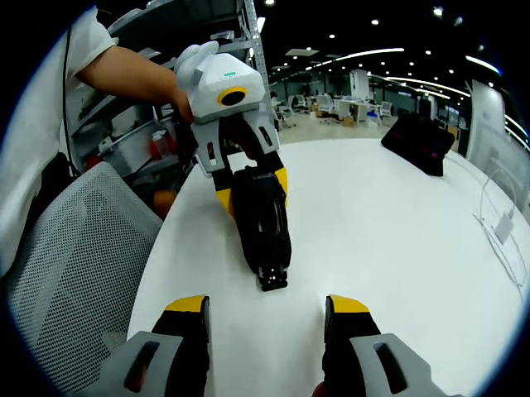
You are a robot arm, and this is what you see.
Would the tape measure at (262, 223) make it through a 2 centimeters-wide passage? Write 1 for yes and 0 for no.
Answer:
0
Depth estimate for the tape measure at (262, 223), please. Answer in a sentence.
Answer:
Along the camera's viewing axis, the tape measure at (262, 223) is 15.4 centimeters out.
